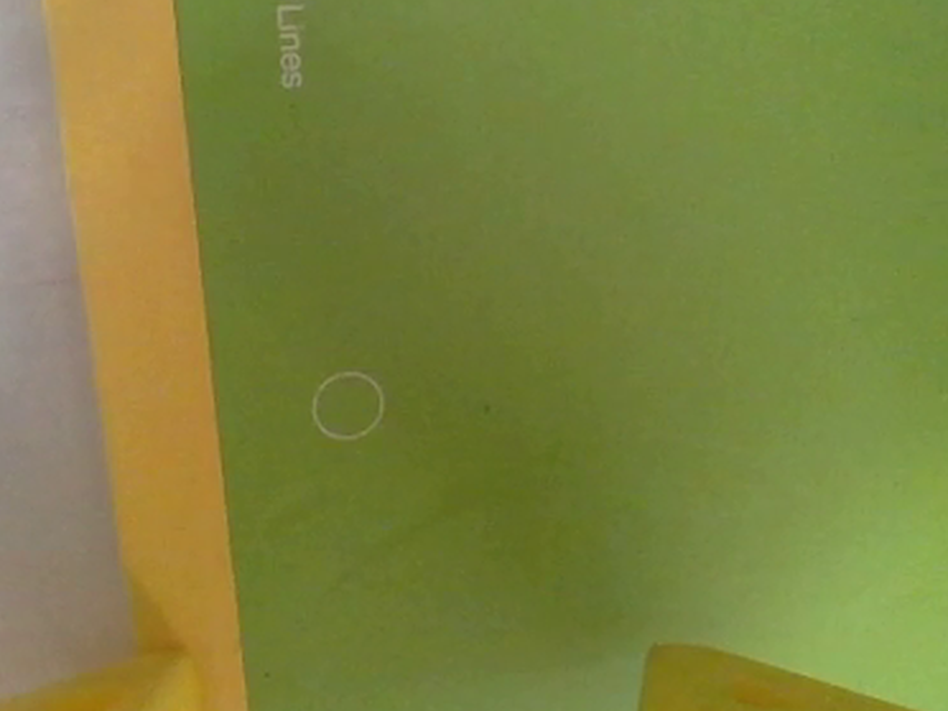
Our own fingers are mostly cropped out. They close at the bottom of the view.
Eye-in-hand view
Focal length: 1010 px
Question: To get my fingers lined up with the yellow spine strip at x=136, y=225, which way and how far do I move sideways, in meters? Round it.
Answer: Roughly 0.02m left for the yellow spine strip at x=136, y=225.

